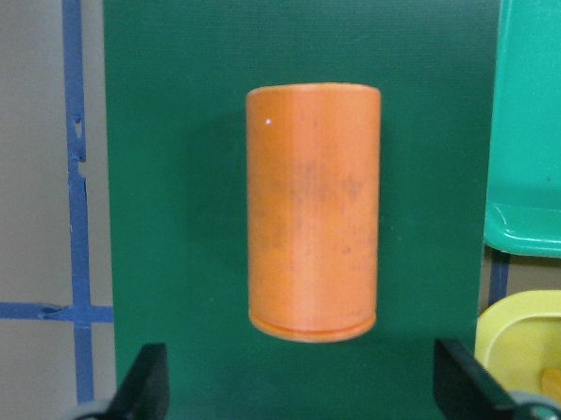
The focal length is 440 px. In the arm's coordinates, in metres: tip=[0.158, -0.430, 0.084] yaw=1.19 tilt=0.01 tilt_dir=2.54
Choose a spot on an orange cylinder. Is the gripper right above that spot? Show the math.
Orange cylinder: at (313, 132)
Spot straight below the gripper: (294, 331)
Gap right in the image ≈ 0.004 m
Gap up in the image ≈ 0.080 m
Image right, in the arm's axes = (cos(yaw), sin(yaw)) = (cos(1.19), sin(1.19)) = (0.372, 0.928)
Image up, in the arm's axes = (-sin(yaw), cos(yaw)) = (-0.928, 0.372)
Move = gap right × image right + gap up × image up = 0.004 × (0.372, 0.928) + 0.080 × (-0.928, 0.372) = (-0.073, 0.033) m
New position = tip + move = (0.158, -0.430) + (-0.073, 0.033) = (0.085, -0.397) m
Length of the move = √((-0.073)² + 0.033²) = 0.080 m
Lined up (within 0.02 m)? 0.080 ≥ 0.02, so no
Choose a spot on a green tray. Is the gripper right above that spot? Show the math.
Green tray: at (526, 174)
Spot straight below the gripper: (294, 331)
Gap right in the image ≈ 0.131 m
Gap up in the image ≈ 0.060 m
Image right, in the arm's axes = (cos(yaw), sin(yaw)) = (cos(1.19), sin(1.19)) = (0.372, 0.928)
Image up, in the arm's axes = (-sin(yaw), cos(yaw)) = (-0.928, 0.372)
Move = gap right × image right + gap up × image up = 0.131 × (0.372, 0.928) + 0.060 × (-0.928, 0.372) = (-0.007, 0.144) m
New position = tip + move = (0.158, -0.430) + (-0.007, 0.144) = (0.151, -0.286) m
Length of the move = √((-0.007)² + 0.144²) = 0.144 m
Lined up (within 0.02 m)? 0.144 ≥ 0.02, so no
